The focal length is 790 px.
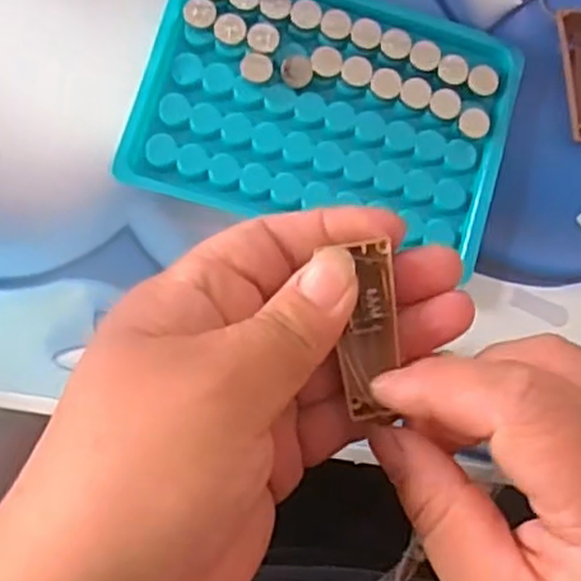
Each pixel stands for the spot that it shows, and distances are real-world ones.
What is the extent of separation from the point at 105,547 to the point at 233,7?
0.635 ft

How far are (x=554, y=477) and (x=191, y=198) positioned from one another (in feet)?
0.526

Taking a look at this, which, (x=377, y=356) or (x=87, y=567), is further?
(x=377, y=356)

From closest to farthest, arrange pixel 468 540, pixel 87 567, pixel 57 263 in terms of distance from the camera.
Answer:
1. pixel 87 567
2. pixel 468 540
3. pixel 57 263

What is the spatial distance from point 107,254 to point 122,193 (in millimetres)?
22

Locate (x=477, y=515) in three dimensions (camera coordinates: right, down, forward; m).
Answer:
(0.048, 0.058, 0.204)

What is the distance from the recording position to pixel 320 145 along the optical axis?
285 millimetres

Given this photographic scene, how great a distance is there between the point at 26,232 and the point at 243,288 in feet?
0.335

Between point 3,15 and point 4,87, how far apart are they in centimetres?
2.7

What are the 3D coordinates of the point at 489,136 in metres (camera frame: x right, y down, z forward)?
(0.074, -0.057, 0.289)

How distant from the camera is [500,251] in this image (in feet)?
0.957

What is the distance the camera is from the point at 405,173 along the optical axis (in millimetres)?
286

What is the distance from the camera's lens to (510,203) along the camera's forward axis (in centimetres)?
29.2

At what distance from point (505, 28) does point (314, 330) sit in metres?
0.164

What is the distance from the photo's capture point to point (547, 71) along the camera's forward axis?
0.293m

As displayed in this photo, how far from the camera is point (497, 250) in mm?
292

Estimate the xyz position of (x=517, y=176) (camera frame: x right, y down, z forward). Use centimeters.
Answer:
(8.5, -4.3, 29.3)

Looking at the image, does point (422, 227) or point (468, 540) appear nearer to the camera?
point (468, 540)

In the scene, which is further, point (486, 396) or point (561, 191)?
point (561, 191)

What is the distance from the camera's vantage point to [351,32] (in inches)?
11.20

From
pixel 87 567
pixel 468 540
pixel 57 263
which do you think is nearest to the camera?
pixel 87 567

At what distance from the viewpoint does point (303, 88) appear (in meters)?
0.285

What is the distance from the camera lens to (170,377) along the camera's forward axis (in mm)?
183
